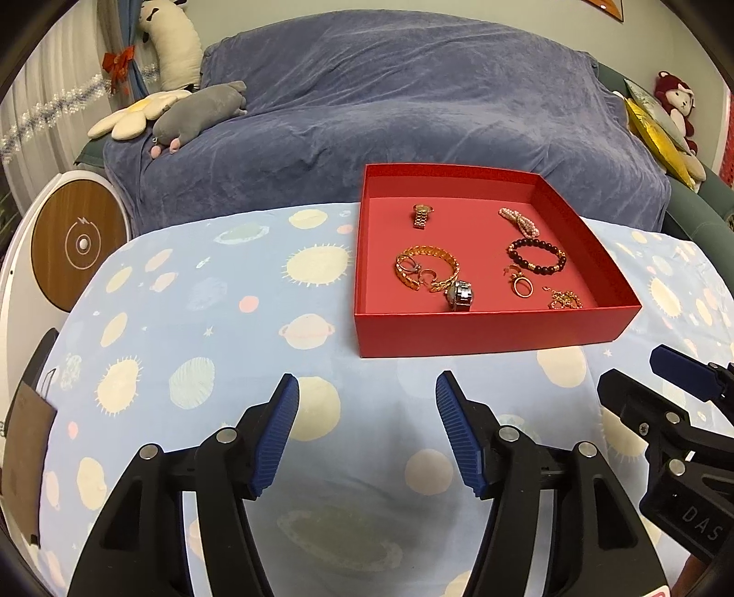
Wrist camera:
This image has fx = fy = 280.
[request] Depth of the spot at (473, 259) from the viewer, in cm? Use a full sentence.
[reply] The spot at (473, 259) is at a depth of 26.9 cm.
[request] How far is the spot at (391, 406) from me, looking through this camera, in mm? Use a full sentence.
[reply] From the lens, the spot at (391, 406) is about 179 mm away.
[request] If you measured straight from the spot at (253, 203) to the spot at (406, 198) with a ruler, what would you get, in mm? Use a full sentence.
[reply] The distance from the spot at (253, 203) to the spot at (406, 198) is 616 mm.
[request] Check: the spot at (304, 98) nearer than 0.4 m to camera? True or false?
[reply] false
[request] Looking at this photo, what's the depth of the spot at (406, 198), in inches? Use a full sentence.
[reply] The spot at (406, 198) appears at a camera distance of 13.7 in.
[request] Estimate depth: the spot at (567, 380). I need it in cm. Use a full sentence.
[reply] The spot at (567, 380) has a depth from the camera of 17.7 cm.
